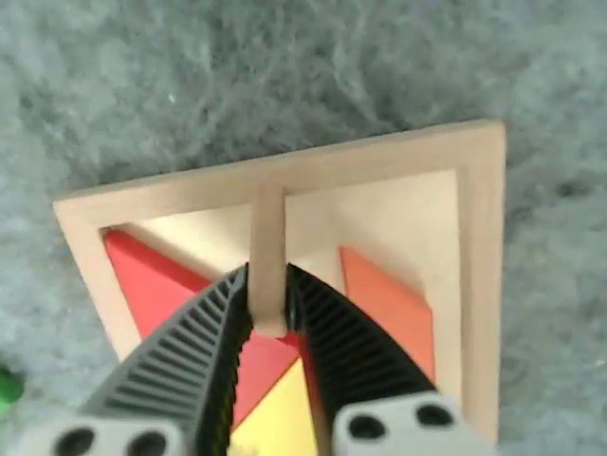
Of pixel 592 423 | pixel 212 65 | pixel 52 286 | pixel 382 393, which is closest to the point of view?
pixel 382 393

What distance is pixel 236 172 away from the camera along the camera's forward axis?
0.117 m

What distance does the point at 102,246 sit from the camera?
0.123 meters

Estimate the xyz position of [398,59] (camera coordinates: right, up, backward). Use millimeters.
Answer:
(25, 44, -113)

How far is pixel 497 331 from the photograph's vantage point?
0.140m

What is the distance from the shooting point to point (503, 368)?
0.157 metres

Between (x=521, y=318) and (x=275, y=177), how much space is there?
99 mm

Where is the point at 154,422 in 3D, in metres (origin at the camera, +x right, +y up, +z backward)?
(-0.024, -0.032, -0.071)

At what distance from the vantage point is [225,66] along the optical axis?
113 millimetres

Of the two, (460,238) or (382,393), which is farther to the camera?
(460,238)

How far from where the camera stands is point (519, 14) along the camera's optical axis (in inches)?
4.31

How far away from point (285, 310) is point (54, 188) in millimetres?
76

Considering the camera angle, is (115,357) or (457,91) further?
(115,357)

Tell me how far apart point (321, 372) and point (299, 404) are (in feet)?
0.227

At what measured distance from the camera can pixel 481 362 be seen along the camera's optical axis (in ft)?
0.475

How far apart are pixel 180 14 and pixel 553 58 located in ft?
0.321

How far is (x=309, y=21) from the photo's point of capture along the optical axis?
109 millimetres

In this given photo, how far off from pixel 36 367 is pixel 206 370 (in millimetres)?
101

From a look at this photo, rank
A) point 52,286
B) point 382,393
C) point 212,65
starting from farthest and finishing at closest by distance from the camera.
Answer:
point 52,286, point 212,65, point 382,393

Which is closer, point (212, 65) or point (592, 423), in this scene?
point (212, 65)

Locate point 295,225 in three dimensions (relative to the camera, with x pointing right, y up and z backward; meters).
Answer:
(-0.002, 0.001, -0.130)

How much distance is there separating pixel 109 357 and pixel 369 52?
130mm

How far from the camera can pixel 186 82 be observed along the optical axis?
114 millimetres
